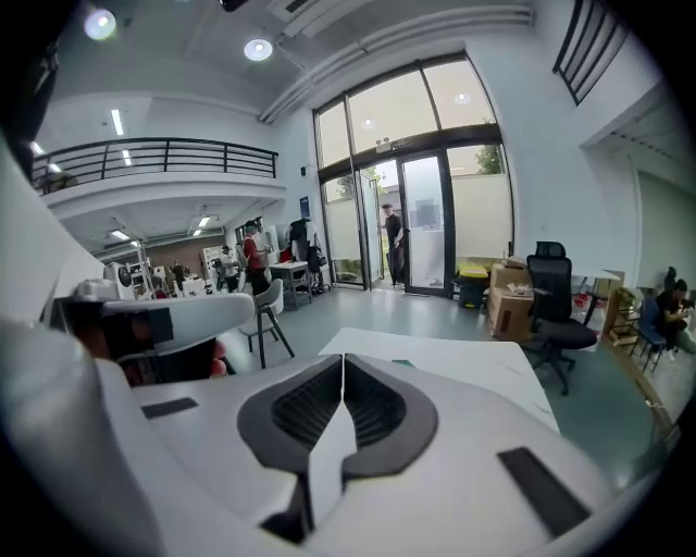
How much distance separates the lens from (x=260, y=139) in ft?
10.653

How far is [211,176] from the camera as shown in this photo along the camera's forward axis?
7.812 feet

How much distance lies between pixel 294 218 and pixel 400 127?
2.974 metres

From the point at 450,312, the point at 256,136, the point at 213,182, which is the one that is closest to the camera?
the point at 450,312

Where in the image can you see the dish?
(405, 362)

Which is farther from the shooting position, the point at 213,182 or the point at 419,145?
the point at 213,182

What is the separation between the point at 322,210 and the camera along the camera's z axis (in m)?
3.620

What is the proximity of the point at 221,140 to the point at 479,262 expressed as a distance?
5.576 metres

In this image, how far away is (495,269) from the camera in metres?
1.626

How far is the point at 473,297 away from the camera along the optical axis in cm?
202.9

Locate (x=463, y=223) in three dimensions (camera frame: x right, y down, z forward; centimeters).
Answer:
(182.0, -78.0, 215.8)

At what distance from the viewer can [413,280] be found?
2854mm

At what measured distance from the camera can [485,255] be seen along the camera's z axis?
206.6cm

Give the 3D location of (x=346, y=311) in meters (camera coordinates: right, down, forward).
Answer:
(0.009, 0.604, 2.597)

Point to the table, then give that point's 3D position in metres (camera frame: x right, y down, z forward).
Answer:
(458, 358), at (0.357, 0.268, 0.428)

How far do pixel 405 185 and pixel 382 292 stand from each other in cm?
202.2

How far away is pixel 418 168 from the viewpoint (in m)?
2.314

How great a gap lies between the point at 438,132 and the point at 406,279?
2.545m

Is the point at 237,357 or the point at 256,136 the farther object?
the point at 256,136
